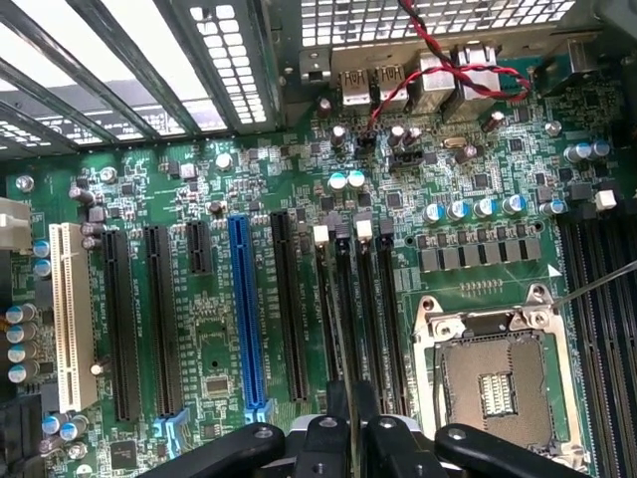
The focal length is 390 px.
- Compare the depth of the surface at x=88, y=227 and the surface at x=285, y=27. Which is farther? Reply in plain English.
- Comparing the surface at x=285, y=27 and the surface at x=88, y=227, the more distant object is the surface at x=88, y=227.
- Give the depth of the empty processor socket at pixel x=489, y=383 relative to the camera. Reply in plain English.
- The empty processor socket at pixel x=489, y=383 lies at roughly 0.190 m from the camera.
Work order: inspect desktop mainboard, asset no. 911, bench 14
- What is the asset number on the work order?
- Asset no. 911
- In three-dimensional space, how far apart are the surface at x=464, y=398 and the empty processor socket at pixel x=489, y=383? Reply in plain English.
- Straight-line distance, the surface at x=464, y=398 to the empty processor socket at pixel x=489, y=383: 0.014 m.
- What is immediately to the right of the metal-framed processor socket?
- A group of long black slots is to the right of the processor socket.
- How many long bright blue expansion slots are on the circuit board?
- There is one long bright blue slot.
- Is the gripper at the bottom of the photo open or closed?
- Closed or nearly closed
